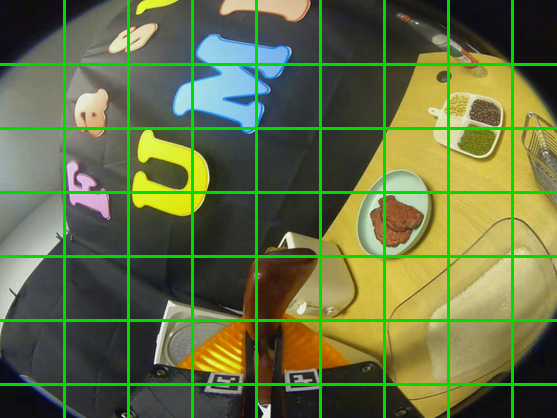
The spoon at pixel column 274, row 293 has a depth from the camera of 8.1 cm.
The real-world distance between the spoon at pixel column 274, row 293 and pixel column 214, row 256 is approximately 82.2 cm.
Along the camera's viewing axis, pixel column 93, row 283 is 97.2 cm out.
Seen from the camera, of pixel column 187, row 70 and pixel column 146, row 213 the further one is pixel column 146, row 213.
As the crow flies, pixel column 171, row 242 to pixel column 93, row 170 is 54.1 cm.
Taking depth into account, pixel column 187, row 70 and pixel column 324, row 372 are 77.3 cm apart.
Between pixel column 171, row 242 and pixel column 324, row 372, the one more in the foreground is pixel column 324, row 372.
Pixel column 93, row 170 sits 65.7 cm from the camera.
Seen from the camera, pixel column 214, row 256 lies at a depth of 83.7 cm.
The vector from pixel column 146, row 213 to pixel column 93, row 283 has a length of 96.7 cm.
